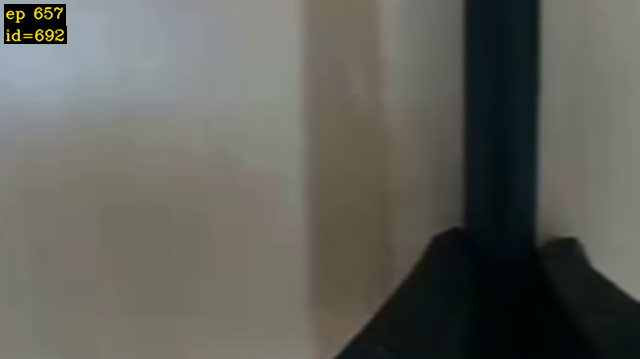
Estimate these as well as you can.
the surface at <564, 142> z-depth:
77 mm
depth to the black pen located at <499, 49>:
75 mm
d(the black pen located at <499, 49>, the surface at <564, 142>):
12 mm
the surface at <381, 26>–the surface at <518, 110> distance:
17 mm
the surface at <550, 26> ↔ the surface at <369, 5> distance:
19 mm
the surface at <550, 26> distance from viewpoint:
74 mm
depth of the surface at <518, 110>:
76 mm
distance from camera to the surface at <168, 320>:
86 mm
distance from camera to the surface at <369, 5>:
77 mm
